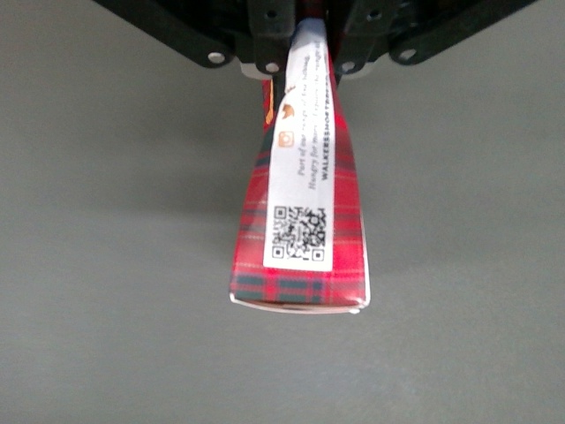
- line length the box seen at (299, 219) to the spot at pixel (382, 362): 18.3 cm
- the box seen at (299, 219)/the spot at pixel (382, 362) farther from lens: The spot at pixel (382, 362)
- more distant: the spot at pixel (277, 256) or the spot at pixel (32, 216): The spot at pixel (32, 216)
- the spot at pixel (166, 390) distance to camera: 23.6 cm
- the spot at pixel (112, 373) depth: 23.9 cm
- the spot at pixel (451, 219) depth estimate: 25.0 cm
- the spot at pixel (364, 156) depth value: 26.3 cm
